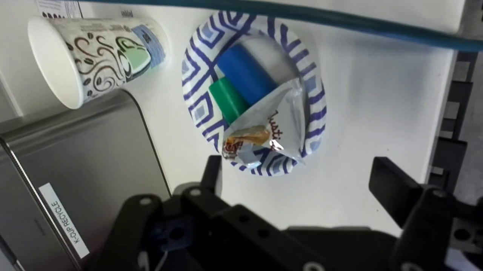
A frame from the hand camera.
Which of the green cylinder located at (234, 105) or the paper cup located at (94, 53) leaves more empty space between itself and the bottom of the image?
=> the paper cup
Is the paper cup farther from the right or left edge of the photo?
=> right
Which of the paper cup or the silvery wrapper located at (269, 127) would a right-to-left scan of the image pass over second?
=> the paper cup
